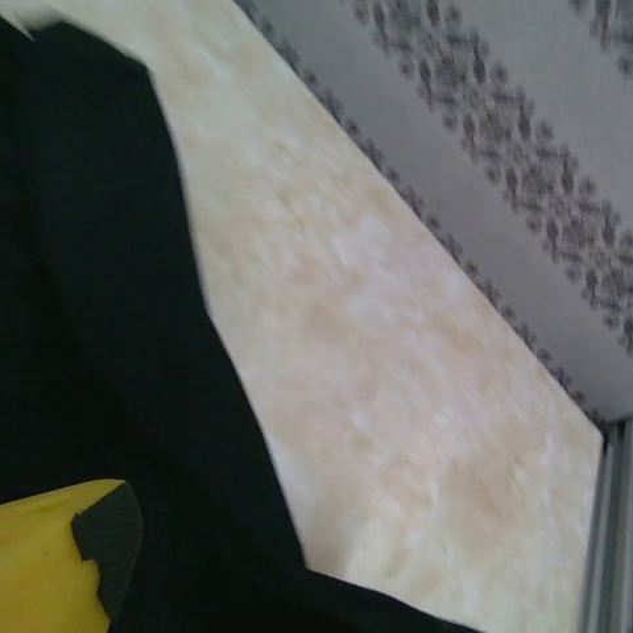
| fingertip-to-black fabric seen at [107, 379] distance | 0.15 m |
